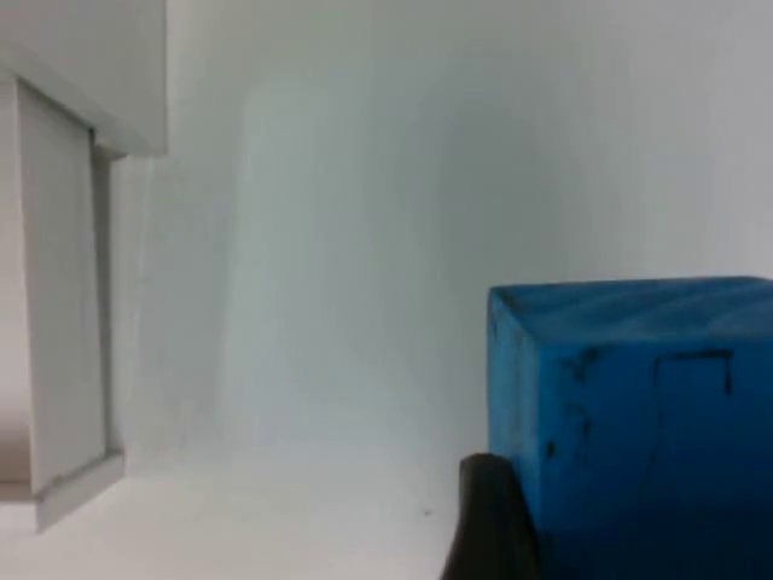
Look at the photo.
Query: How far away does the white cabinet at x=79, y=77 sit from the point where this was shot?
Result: ~26.6 cm
